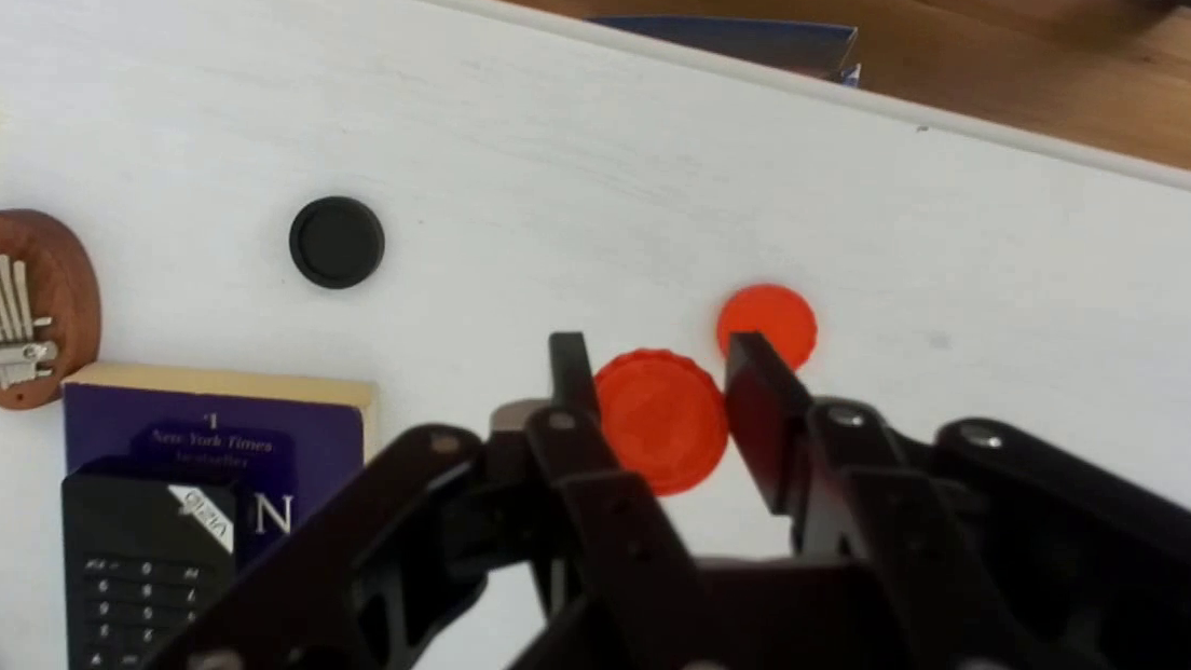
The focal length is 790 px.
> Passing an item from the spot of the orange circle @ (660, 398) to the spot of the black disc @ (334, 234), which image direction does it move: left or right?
Left
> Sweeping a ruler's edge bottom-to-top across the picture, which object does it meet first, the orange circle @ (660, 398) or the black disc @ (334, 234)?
The orange circle
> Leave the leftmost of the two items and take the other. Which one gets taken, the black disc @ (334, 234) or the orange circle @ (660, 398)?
The orange circle
